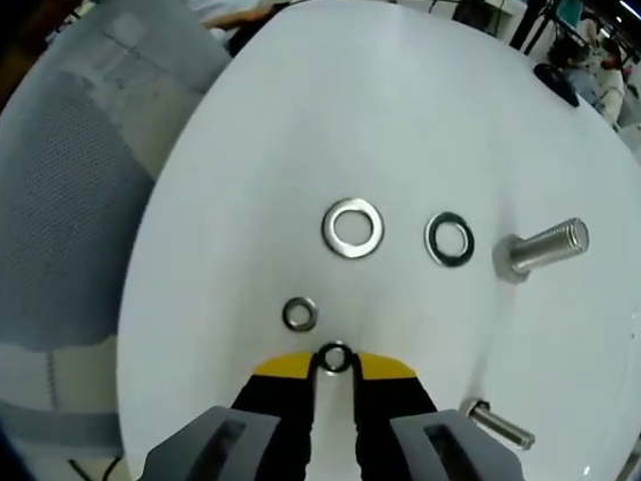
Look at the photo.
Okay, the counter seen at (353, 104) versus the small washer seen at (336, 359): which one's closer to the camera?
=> small washer
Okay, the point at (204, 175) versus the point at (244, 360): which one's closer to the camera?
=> point at (244, 360)
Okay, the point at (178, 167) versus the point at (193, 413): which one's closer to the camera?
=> point at (193, 413)
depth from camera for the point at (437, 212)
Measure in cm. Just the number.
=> 13.9
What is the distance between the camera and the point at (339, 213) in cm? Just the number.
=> 14.0
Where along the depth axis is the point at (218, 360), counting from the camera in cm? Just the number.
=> 11.9
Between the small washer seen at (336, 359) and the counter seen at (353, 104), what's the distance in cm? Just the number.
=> 17.4
